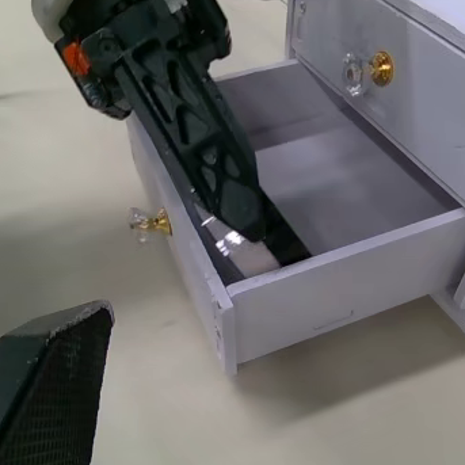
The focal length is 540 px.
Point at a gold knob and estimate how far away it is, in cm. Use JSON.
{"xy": [381, 63], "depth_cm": 22.9}
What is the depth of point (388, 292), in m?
0.238
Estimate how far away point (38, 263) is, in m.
0.280
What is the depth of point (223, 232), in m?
0.217
